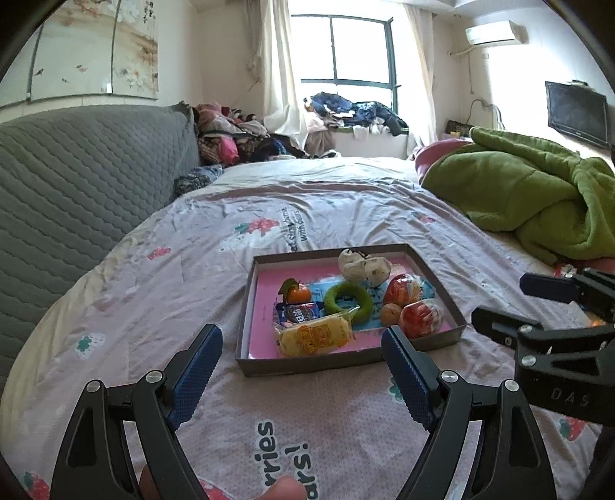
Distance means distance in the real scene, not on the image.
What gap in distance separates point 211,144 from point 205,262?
4.895 feet

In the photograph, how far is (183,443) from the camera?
0.170 meters

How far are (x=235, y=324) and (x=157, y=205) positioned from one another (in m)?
0.921

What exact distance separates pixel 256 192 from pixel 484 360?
2.731ft

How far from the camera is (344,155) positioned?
2.562 meters

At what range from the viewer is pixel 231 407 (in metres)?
0.220

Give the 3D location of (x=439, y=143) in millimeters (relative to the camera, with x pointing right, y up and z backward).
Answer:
(510, 453, -703)

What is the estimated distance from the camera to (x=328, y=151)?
227.3cm

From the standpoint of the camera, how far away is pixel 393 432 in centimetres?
17.7

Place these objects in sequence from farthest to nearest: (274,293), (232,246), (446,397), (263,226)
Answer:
(263,226) > (232,246) > (274,293) > (446,397)

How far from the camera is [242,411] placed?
0.217 metres

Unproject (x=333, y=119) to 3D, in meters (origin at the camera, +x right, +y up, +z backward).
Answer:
(0.346, 1.696, -2.408)

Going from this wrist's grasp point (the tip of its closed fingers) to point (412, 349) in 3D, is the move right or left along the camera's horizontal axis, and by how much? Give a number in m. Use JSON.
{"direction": "right", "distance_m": 0.046}

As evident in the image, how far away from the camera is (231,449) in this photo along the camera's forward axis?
0.177 m

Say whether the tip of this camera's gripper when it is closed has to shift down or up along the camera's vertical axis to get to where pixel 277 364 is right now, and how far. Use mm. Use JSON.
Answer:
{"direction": "down", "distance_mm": 77}

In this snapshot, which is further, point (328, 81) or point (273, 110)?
point (328, 81)

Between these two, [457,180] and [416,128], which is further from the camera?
[416,128]

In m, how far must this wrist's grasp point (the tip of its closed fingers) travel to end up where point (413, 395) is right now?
0.073

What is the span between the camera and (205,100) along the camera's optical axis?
2.021 m

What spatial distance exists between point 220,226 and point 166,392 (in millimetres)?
591

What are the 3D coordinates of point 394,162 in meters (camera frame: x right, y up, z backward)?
(0.572, 0.637, -1.327)

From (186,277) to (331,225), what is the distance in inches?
14.02

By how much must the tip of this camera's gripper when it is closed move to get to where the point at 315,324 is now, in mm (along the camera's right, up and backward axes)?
(13, -31, -120)

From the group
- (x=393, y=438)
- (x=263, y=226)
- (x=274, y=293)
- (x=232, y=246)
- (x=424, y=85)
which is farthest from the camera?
(x=424, y=85)

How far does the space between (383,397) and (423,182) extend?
2.525 ft

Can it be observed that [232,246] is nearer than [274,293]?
No

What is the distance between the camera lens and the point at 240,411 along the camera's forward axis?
0.711 feet
